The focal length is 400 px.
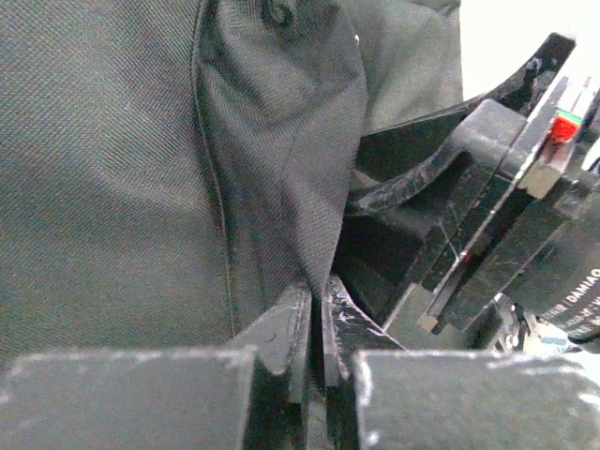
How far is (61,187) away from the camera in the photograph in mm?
155

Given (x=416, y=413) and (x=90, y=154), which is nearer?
(x=416, y=413)

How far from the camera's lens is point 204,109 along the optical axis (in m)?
0.177

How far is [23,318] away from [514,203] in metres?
0.174

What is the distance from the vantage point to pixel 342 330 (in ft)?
0.286

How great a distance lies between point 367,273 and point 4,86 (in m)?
0.142

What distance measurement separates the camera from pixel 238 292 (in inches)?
7.31

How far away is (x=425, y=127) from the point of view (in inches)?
7.32

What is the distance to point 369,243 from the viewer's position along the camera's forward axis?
0.491 ft

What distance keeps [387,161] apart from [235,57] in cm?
9.1

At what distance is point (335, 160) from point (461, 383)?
104mm

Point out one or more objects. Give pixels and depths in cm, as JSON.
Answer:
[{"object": "black motor label", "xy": [592, 289], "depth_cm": 11.9}]

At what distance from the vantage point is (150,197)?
0.172m

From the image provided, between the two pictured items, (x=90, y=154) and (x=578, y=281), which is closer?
(x=578, y=281)

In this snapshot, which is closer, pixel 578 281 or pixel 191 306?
pixel 578 281

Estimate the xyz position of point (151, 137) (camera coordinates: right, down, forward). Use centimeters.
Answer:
(-6.1, -3.6, 17.1)

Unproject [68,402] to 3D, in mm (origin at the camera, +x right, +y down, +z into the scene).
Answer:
(-18, 14, 32)

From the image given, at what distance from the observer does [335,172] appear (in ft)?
0.420
